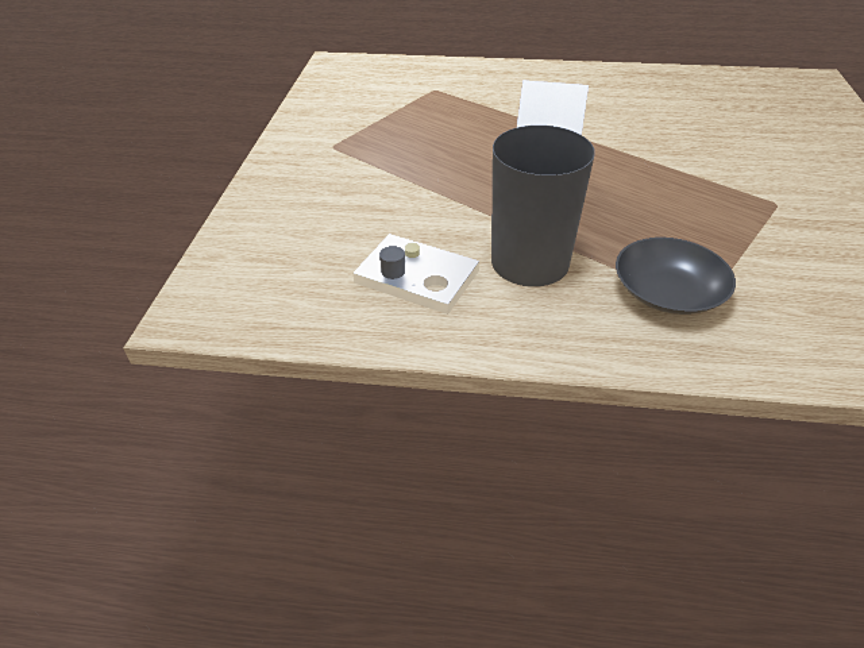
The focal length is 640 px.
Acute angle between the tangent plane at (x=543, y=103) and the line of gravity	38°
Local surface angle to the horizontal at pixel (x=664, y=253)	45°
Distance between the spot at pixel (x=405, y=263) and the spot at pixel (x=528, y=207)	7 inches
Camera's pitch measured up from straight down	46°
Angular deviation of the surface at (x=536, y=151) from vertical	2°
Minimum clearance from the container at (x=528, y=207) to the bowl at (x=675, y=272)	2 inches
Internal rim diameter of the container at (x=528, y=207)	4 inches
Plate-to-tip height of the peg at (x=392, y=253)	1 inch
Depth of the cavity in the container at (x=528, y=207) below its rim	6 inches
